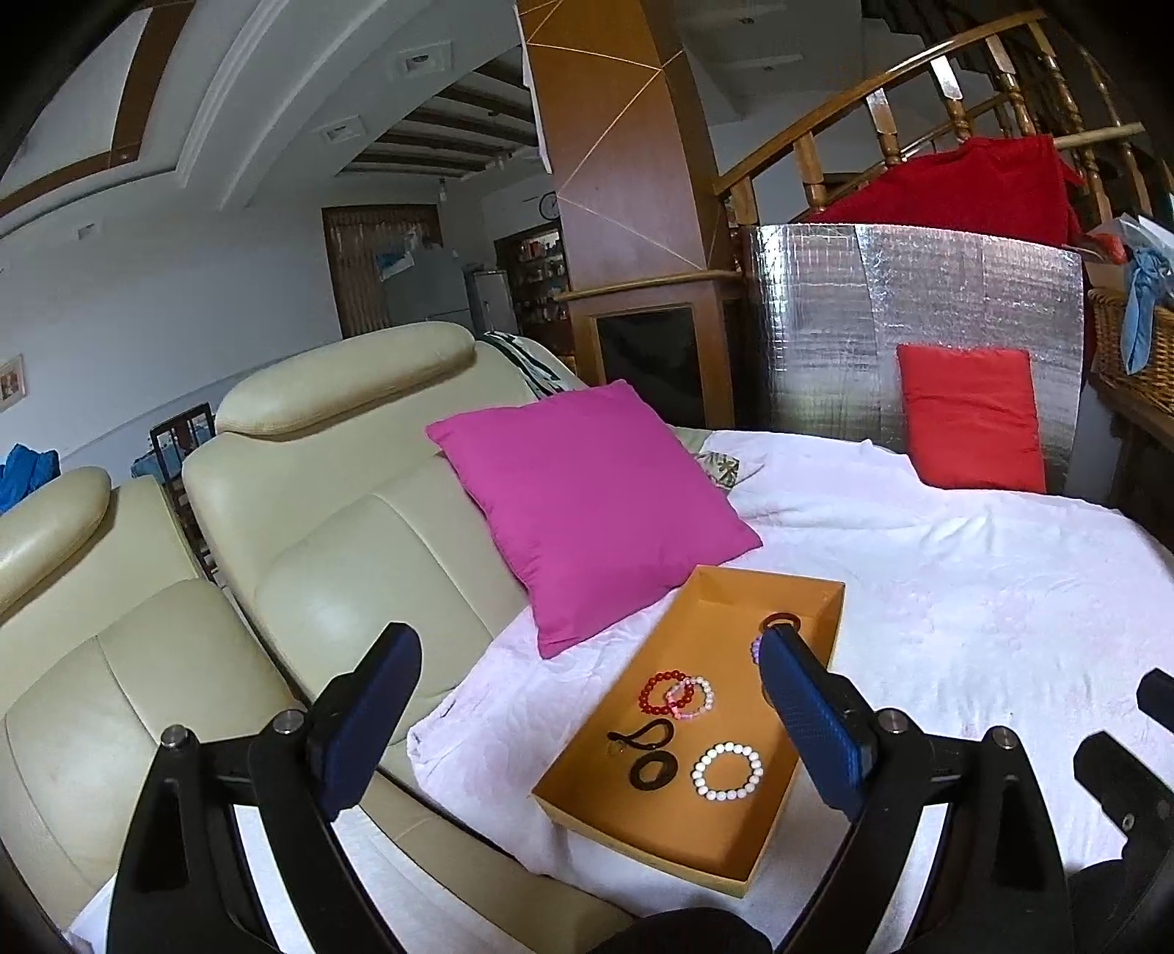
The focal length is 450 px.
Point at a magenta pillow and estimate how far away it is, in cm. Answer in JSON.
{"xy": [596, 508], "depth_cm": 59.6}
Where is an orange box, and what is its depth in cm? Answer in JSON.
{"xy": [706, 842], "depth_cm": 29.0}
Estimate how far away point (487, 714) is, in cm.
49.1
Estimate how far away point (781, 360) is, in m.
1.124
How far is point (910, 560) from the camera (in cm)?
55.6
